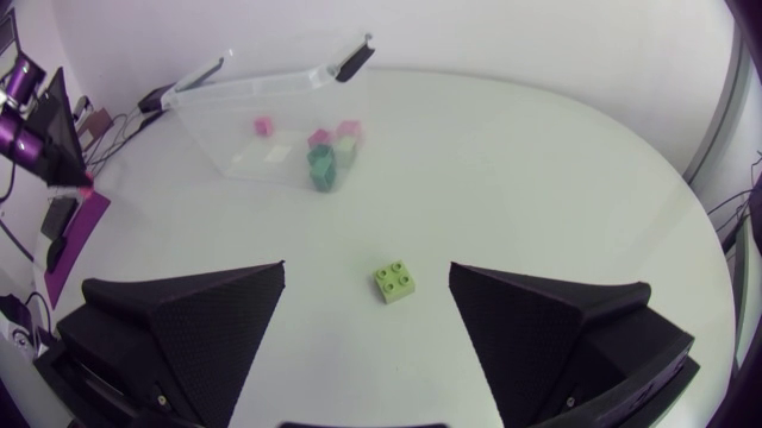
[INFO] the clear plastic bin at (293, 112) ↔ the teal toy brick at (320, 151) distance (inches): 2.6
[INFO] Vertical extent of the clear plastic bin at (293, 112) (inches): 7.1
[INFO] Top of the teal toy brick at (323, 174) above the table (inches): 1.9
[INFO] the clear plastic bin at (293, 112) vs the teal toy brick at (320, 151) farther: teal toy brick
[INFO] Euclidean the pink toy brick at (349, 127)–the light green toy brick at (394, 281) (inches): 8.2
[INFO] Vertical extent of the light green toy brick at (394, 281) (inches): 0.9
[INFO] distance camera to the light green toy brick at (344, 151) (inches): 13.6
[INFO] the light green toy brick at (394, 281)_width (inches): 1.2
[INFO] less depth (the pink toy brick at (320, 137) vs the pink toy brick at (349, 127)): pink toy brick at (320, 137)
